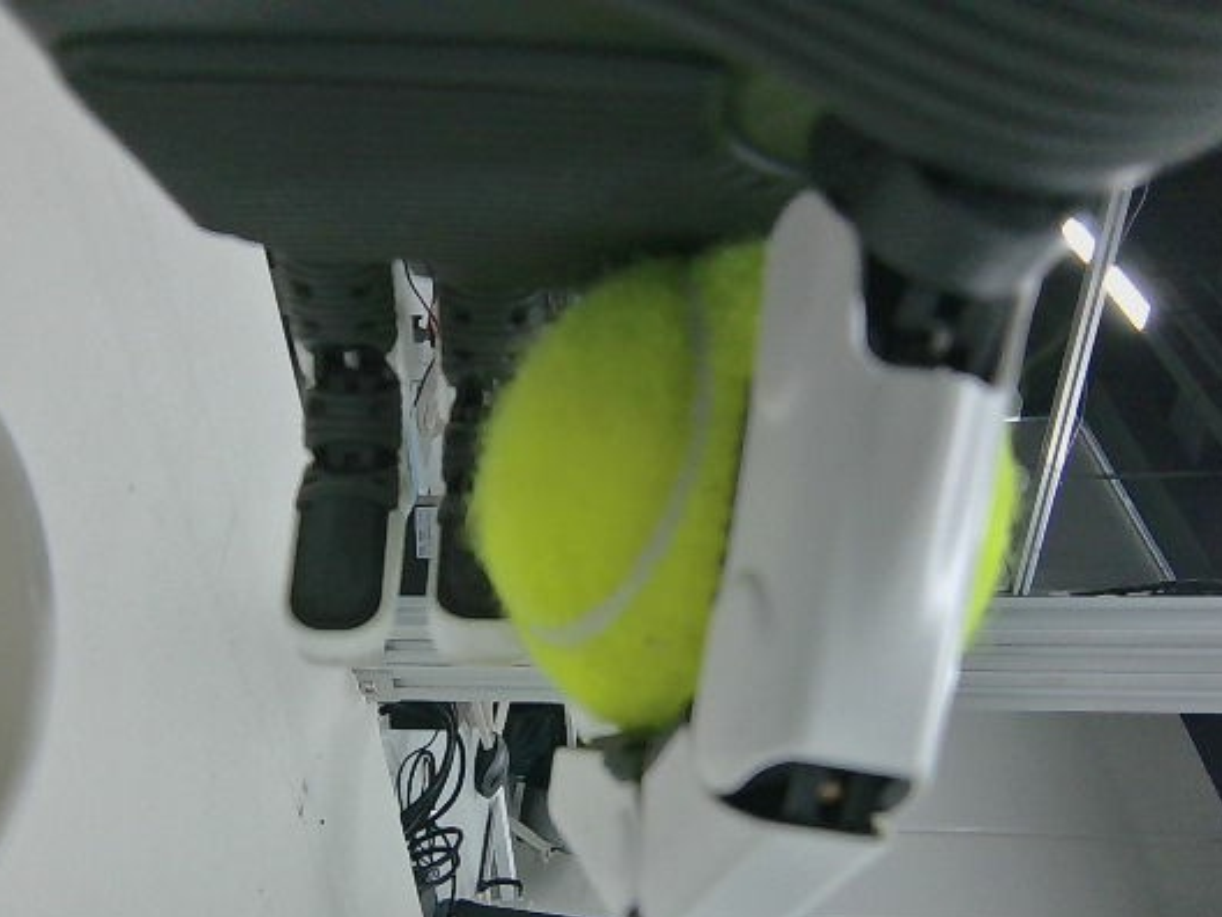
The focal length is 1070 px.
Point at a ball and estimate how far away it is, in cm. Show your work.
Position in the image: (644, 499)
Edges: (570, 700), (639, 265)
Span in the image = √((639 - 570)² + (700 - 265)²) = 440 px
Actual span ≈ 4.2 cm
Distance from the camera = focal length · actual span / span in the image = 1070 · 4.2 / 440 = 10.2 cm
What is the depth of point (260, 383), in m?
0.514
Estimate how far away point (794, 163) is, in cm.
8.4
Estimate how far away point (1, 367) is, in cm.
31.4
